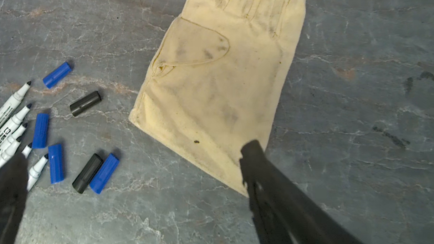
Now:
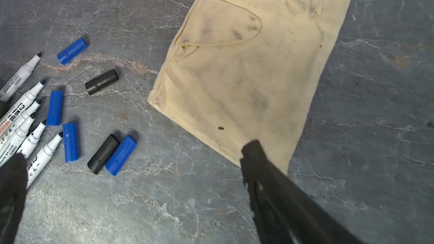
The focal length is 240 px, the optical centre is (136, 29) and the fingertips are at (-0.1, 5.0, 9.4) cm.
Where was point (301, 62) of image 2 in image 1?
[264, 77]
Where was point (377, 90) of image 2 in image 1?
[330, 100]
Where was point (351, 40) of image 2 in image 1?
[306, 56]
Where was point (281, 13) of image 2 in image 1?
[245, 34]
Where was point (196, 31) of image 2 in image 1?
[172, 52]
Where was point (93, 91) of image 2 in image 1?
[78, 112]
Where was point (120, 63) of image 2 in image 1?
[103, 85]
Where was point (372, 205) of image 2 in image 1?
[331, 205]
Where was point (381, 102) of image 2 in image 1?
[334, 111]
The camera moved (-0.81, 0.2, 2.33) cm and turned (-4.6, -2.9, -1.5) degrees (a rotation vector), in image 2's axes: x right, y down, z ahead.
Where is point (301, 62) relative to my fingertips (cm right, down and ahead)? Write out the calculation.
Same point in image 1: (264, 77)
Lens distortion: small
With the camera's turn undone = (264, 77) rotated by (4.6, 2.9, 1.5) degrees = (277, 62)
Parallax in x = 277 - 301 = -24 px
Pixels from centre = 277 - 136 = 141 px
Depth = (focal length * move right - pixels from centre * move ahead) / parallax = (240 * (-0.81) - 141 * 2.33) / (-24) = (-194.4 - 328.53) / (-24) = -522.93 / (-24) = 21.8 cm
Right of the camera: about 14.9 cm
Down from the camera: about 2.8 cm
From the fingertips = (right, down, depth) - fingertips = (14.9, 2.8, 21.8) - (-0.1, 5.0, 9.4) = (15.0, -2.2, 12.4) cm
Between the fingers? no
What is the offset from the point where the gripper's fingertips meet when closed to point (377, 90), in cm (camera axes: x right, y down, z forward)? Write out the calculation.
Same point in image 1: (330, 100)
Lens distortion: small
With the camera's turn undone = (330, 100) rotated by (4.6, 2.9, 1.5) degrees = (345, 87)
Parallax in x = 345 - 377 = -32 px
Pixels from centre = 345 - 136 = 209 px
Depth = (focal length * move right - pixels from centre * move ahead) / parallax = (240 * (-0.81) - 209 * 2.33) / (-32) = (-194.4 - 486.97) / (-32) = -681.37 / (-32) = 21.3 cm
Right of the camera: about 21.4 cm
Down from the camera: about 5.1 cm
From the fingertips = (right, down, depth) - fingertips = (21.4, 5.1, 21.3) - (-0.1, 5.0, 9.4) = (21.5, 0.1, 11.9) cm
Between the fingers? no
